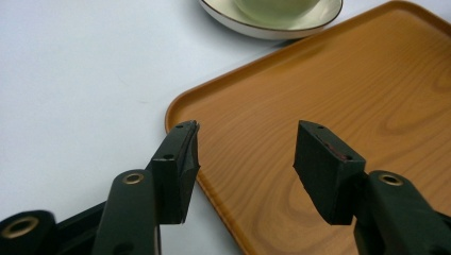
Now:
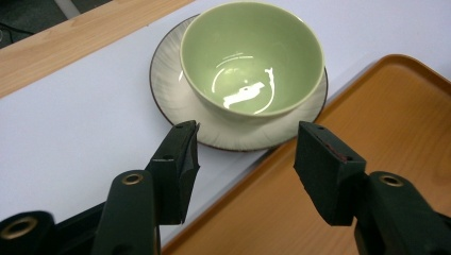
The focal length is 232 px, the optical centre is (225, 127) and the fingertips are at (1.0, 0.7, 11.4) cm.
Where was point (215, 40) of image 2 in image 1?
out of view
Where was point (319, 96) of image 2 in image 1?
[335, 3]
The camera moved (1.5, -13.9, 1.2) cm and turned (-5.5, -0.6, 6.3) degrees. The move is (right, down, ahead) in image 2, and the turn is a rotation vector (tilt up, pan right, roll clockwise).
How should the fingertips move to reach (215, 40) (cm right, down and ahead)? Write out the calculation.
In image 1: out of view, so can't triangulate
Estimated depth ≈ 23.8 cm
Right of the camera = (x − centre x) × depth ÷ focal length = (215 − 225) × 23.8 ÷ 232 = -1.0 cm
Down from the camera = (y − centre y) × depth ÷ focal length = (40 − 127) × 23.8 ÷ 232 = -8.9 cm
From the fingertips = (right, down, depth) − fingertips = (-1.0, -8.9, 23.8) − (1.0, 0.7, 11.4) = (-2.0, -9.6, 12.4) cm
Between the fingers? no
